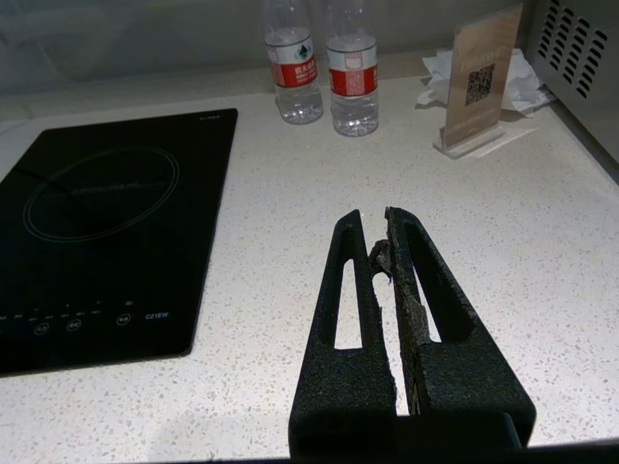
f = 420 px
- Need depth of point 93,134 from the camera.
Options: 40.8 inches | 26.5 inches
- 26.5 inches
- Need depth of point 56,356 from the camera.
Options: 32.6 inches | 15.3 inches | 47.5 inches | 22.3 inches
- 15.3 inches
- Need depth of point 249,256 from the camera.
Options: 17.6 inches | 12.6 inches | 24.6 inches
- 17.6 inches
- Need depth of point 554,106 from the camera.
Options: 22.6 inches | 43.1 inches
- 22.6 inches
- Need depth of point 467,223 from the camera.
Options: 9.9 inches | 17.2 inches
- 17.2 inches
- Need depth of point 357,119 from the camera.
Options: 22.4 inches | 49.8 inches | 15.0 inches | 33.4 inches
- 22.4 inches
